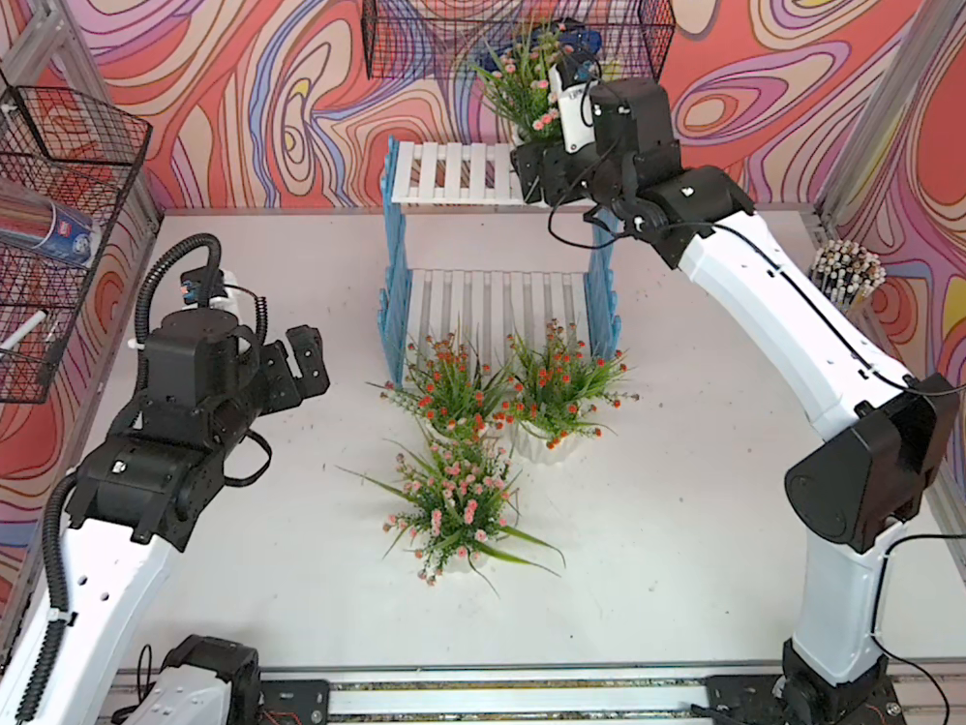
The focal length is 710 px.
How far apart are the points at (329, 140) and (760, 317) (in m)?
0.797
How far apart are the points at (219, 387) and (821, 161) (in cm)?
106.9
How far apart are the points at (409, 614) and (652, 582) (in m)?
0.289
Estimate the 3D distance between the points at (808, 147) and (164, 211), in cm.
110.8
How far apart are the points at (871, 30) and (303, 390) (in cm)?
93.6
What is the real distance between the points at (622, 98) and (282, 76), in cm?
64.0
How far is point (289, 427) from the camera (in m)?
0.970
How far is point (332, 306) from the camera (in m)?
1.094
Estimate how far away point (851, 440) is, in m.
0.476
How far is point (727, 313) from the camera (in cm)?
57.6
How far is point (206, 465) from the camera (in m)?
0.508
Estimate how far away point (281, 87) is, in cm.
108.3
